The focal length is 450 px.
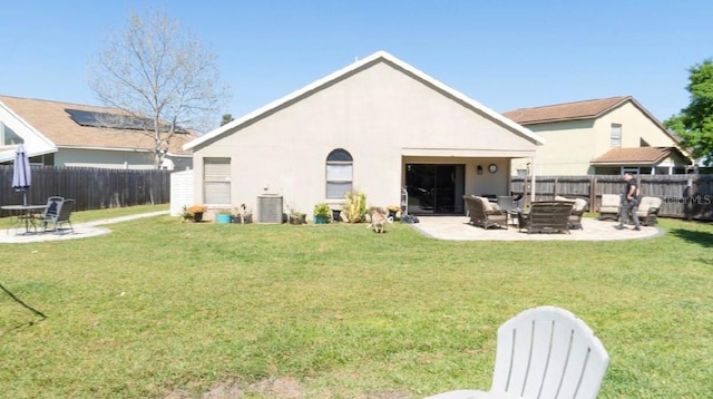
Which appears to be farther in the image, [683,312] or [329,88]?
[329,88]

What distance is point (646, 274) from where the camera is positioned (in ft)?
27.1

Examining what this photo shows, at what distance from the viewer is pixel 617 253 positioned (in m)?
10.5

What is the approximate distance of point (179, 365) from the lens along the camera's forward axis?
425 centimetres

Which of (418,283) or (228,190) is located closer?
(418,283)

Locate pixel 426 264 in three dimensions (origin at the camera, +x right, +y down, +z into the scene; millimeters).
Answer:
(1409, 1319, 9141)

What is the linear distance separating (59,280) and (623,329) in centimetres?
837

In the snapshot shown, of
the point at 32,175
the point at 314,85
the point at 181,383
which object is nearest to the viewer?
the point at 181,383

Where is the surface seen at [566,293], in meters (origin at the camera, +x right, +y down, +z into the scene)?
(3.21, 1.44, 6.91)

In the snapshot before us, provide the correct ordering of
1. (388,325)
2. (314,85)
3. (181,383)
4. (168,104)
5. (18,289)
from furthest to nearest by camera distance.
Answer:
1. (168,104)
2. (314,85)
3. (18,289)
4. (388,325)
5. (181,383)

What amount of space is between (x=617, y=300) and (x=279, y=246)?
7.43 meters

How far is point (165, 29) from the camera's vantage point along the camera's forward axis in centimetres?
3097

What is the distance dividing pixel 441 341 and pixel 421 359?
535 millimetres

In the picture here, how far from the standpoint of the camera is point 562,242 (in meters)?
12.2

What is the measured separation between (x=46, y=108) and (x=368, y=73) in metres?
24.5

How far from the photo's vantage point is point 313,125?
16984 millimetres

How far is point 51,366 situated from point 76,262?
5.64m

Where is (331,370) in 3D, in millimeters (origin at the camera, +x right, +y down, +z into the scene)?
(-233, 1588, 4195)

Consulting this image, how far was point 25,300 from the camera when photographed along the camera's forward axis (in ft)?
20.8

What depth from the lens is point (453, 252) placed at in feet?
34.6

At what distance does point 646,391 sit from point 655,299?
3416 millimetres

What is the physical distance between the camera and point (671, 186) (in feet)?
65.4
